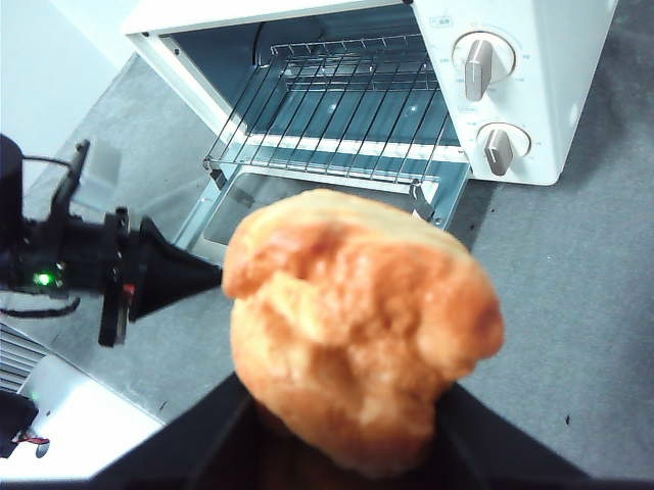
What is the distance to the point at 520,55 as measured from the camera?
0.258 meters

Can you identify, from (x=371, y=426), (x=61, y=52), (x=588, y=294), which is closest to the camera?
(x=371, y=426)

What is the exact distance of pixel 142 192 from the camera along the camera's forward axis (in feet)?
2.124

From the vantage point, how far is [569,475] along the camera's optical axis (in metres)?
0.066

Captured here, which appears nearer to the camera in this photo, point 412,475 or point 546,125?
point 412,475

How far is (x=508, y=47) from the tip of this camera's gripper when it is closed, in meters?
0.213

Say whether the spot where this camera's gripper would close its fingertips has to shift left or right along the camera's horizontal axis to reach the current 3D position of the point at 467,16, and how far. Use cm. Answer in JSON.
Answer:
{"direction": "right", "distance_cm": 7.1}

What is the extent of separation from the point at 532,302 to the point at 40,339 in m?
0.572

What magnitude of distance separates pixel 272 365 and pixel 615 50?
474mm

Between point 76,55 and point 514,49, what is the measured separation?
1.469 meters

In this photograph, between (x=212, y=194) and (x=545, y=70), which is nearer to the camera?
(x=545, y=70)

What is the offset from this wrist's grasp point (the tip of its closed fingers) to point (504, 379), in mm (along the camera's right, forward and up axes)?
(117, 200, -65)

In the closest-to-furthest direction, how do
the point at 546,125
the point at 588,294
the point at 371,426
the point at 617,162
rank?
1. the point at 371,426
2. the point at 546,125
3. the point at 588,294
4. the point at 617,162

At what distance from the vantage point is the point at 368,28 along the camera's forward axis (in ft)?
1.644

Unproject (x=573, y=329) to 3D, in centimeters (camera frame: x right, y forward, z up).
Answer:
(16.5, 32.0, -5.9)

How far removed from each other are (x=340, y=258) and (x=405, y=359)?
0.020 meters

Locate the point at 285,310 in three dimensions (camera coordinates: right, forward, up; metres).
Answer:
(-0.008, 0.078, -0.011)

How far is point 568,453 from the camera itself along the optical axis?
286mm

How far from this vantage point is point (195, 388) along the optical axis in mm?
437

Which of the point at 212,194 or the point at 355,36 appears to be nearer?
the point at 355,36

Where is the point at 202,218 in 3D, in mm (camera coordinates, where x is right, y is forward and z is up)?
(-161, 561, 30)

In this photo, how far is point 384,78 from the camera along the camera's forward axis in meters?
0.491

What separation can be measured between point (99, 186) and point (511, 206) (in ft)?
1.095

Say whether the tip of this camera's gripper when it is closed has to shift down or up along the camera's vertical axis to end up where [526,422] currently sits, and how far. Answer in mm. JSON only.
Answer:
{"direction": "down", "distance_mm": 88}

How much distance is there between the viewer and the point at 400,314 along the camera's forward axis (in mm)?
77

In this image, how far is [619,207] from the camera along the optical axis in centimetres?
34.7
